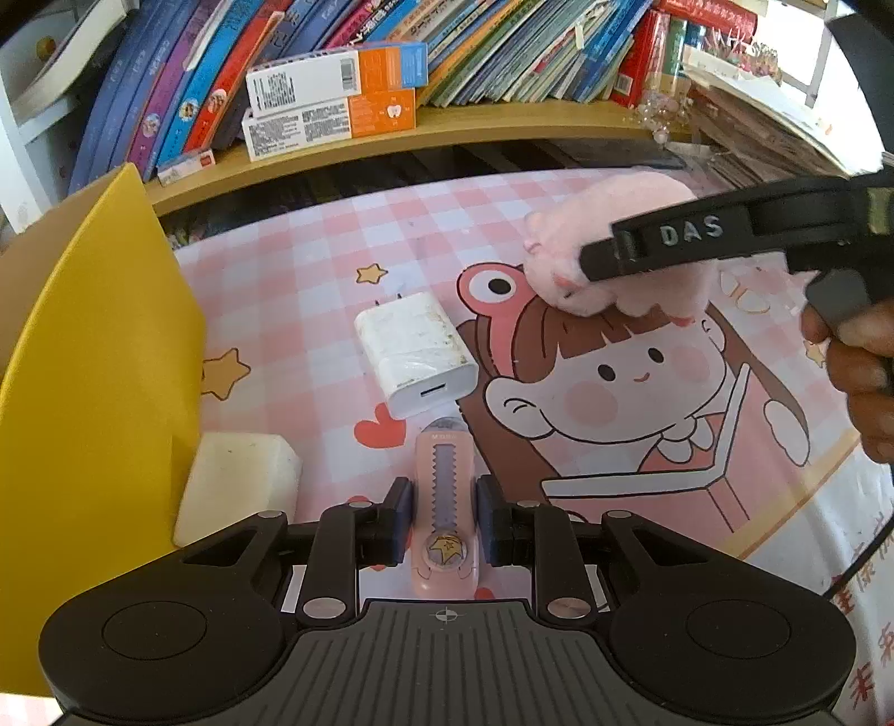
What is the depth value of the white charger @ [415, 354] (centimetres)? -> 18.2 centimetres
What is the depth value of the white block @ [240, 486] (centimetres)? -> 14.1 centimetres
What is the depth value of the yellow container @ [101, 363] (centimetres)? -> 10.8 centimetres
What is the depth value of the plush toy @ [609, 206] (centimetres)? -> 18.0 centimetres
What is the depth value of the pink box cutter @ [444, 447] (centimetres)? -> 15.5 centimetres
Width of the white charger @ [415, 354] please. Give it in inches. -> 1.6 inches
